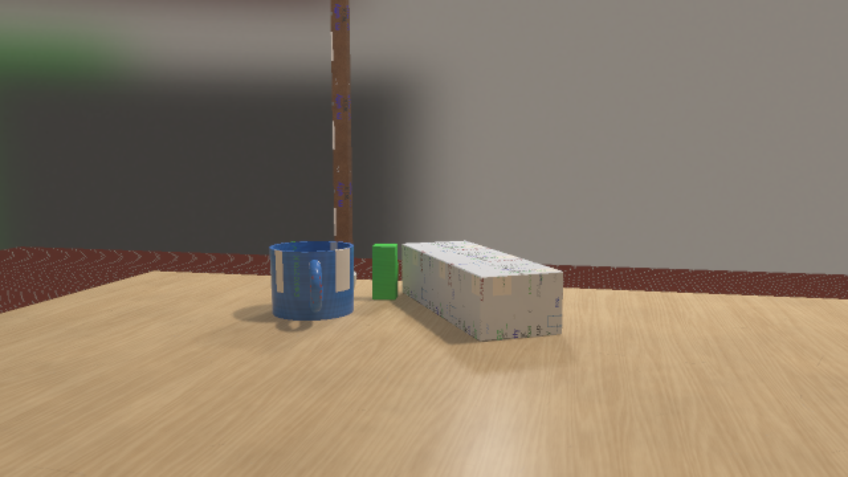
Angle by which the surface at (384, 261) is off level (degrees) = 90
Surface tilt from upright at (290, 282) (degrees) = 1
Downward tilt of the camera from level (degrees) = 7
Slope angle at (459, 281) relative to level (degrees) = 90
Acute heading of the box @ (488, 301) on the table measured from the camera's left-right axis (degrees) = 71
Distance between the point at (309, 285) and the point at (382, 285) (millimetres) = 105
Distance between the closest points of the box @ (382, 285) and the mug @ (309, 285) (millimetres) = 33
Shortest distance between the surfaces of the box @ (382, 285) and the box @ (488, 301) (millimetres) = 10
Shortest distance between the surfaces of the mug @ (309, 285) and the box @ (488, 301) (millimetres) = 65
